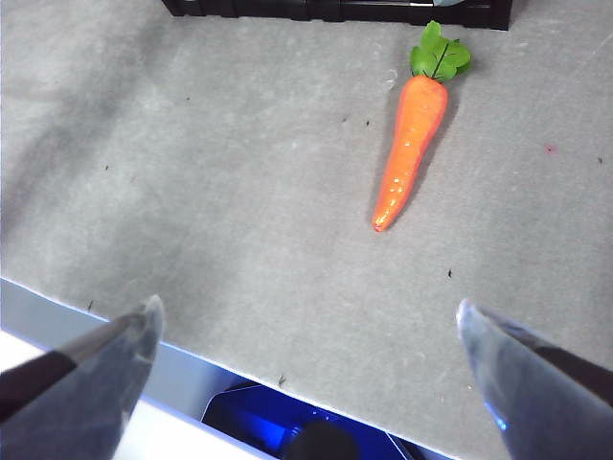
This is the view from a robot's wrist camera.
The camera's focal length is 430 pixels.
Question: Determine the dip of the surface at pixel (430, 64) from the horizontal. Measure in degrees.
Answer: 52

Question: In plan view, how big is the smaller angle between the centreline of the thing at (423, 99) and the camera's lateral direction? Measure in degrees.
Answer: 59

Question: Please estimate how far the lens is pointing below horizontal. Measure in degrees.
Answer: 64

